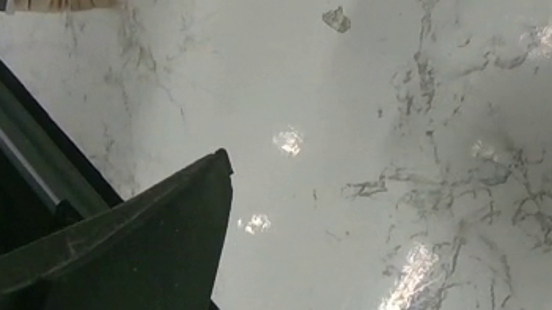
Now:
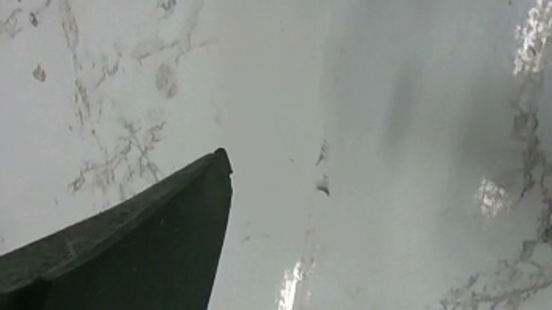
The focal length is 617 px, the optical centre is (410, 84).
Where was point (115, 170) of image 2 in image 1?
[459, 199]
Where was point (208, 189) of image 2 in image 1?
on the gripper
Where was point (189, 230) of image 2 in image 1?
on the gripper
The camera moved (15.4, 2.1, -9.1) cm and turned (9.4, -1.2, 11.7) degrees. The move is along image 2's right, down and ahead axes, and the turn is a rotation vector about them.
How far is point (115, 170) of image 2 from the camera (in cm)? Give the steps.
Same point in image 1: (459, 199)
Lens distortion: small
With the camera's turn undone = (459, 199) rotated by (-9.4, 1.2, -11.7) degrees = (508, 293)
Disparity in x = 508 - 115 = 393 px
Pixels from centre = 508 - 410 = 98 px
Depth = (focal length · move right - pixels from centre · move ahead) / disparity = (617 · 15.4 - 98 · (-9.1)) / 393 = (9501.8 - (-891.8)) / 393 = 10393.6 / 393 = 26.4 cm
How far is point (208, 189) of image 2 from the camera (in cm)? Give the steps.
Same point in image 1: it moves with the camera, so can't triangulate
Depth ≈ 13.3 cm
